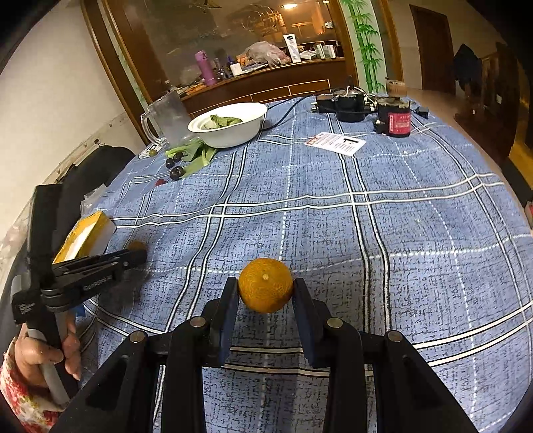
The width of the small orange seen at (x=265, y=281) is 30 millimeters.
